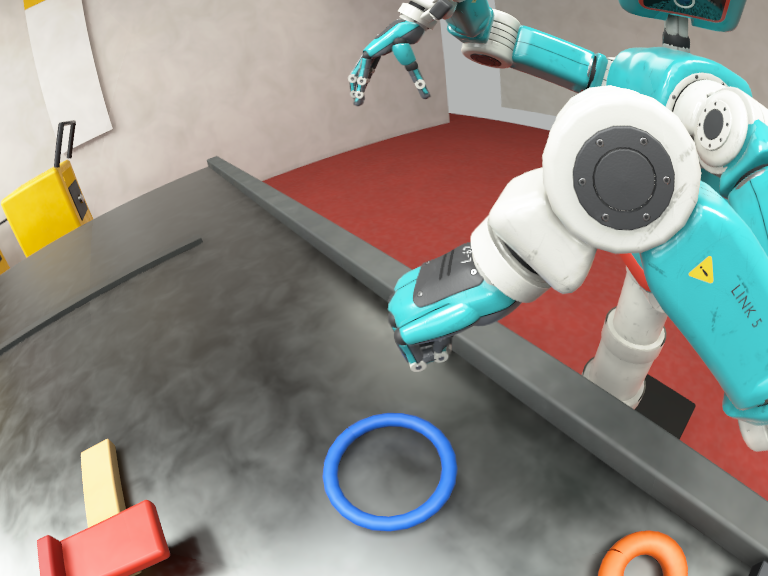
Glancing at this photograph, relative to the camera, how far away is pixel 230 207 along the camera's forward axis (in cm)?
93.1

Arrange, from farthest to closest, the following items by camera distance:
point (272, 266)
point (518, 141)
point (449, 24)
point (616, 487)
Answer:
point (518, 141) > point (272, 266) > point (449, 24) > point (616, 487)

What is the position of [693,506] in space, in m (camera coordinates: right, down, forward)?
(0.258, 0.182, 0.197)

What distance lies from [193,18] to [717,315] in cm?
439.1

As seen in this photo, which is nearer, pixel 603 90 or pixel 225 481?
pixel 603 90

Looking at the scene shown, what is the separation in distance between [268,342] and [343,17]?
467.5cm

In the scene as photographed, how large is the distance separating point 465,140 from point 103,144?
13.806ft

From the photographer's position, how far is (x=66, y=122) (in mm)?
1663

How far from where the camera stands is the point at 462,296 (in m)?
0.169

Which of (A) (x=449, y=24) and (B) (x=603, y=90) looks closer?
(B) (x=603, y=90)

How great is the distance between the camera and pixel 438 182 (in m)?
3.319

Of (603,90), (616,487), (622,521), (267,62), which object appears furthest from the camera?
(267,62)

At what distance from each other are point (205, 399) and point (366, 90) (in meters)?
4.796

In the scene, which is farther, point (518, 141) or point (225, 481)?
point (518, 141)

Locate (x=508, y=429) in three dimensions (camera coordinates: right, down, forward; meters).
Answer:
(0.122, 0.139, 0.335)

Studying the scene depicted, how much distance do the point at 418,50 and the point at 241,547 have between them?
18.308 ft

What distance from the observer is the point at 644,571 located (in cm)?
18.9

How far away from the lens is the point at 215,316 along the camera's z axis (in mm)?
546

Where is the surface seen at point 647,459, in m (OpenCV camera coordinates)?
(0.226, 0.147, 0.241)

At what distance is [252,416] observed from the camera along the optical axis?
385 mm

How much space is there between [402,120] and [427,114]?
0.479 meters

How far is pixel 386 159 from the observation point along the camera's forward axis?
161.10 inches

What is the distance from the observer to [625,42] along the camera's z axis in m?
3.768
